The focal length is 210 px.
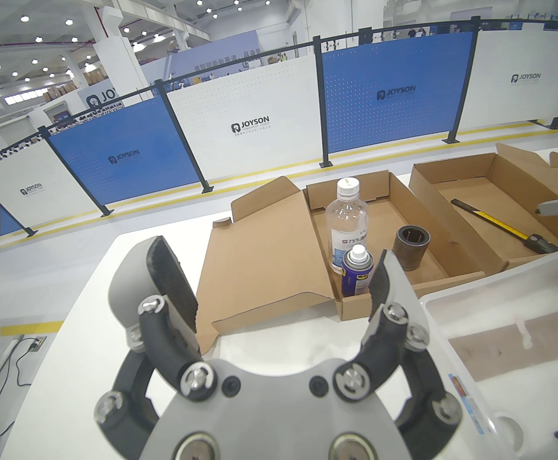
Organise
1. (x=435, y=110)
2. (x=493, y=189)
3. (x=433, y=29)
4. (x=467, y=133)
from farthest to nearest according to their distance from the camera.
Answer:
1. (x=467, y=133)
2. (x=435, y=110)
3. (x=433, y=29)
4. (x=493, y=189)

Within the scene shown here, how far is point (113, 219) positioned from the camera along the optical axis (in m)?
2.46

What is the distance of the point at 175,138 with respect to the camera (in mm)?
2175

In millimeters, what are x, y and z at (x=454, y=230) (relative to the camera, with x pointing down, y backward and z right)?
(-16, -383, 343)

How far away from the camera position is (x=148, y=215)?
2.34 meters

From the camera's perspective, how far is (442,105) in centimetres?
204.0

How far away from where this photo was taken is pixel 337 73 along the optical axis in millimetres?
1865

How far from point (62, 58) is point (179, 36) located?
1.40 metres

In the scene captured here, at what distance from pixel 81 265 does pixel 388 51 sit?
343.7cm

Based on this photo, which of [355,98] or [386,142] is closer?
[355,98]

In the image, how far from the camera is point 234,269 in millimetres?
437

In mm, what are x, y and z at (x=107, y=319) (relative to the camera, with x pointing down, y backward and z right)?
(174, -433, -362)

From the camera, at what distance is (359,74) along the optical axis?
6.129ft

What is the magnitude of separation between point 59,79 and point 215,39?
187.4 cm

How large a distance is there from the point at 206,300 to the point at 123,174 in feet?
8.93

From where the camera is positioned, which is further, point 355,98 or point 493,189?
point 355,98

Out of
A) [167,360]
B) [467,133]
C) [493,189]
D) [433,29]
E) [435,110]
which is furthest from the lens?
[467,133]

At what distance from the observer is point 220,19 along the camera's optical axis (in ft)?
6.65

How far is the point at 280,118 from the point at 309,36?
0.83 meters

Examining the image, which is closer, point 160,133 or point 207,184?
point 160,133

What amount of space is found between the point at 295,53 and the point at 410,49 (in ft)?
3.40

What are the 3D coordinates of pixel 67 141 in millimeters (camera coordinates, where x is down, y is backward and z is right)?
(-1047, -2086, -2233)

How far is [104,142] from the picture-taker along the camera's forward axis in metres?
2.13
